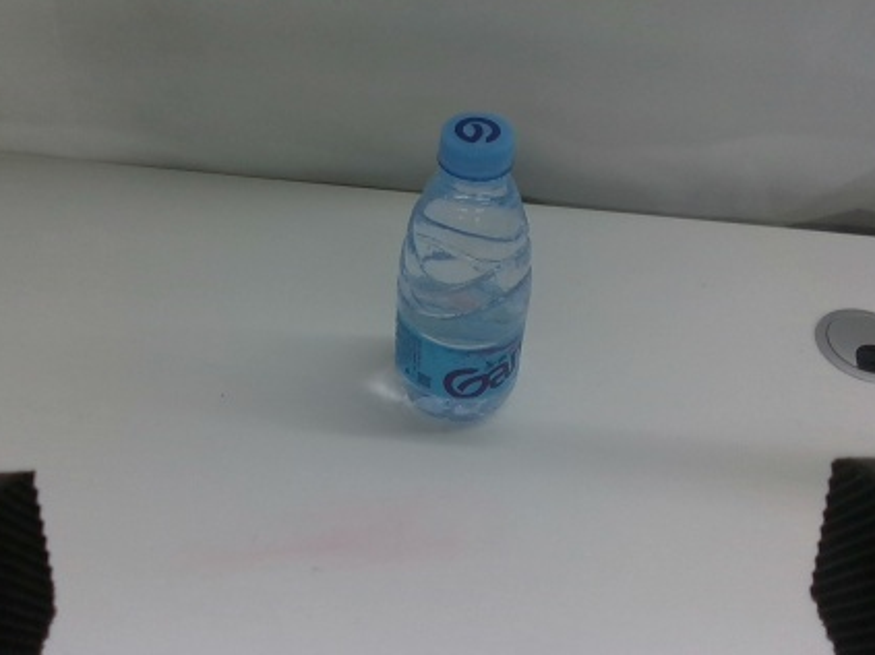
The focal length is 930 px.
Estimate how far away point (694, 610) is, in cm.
41.7
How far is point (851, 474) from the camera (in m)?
0.110
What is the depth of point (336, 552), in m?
0.429
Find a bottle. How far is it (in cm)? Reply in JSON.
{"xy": [464, 282], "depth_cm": 42.9}
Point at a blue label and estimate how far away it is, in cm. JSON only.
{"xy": [464, 375], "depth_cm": 45.9}
